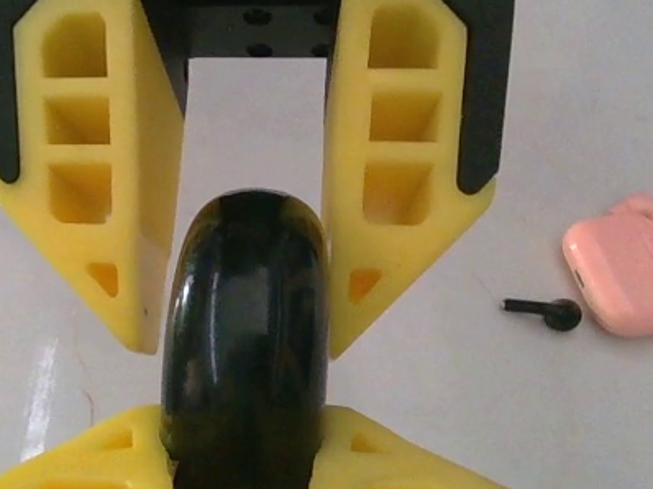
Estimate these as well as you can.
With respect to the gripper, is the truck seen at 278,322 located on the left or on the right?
no truck in view

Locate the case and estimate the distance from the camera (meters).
627,279, 0.283 meters

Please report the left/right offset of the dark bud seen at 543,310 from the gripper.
right by 0.135 meters

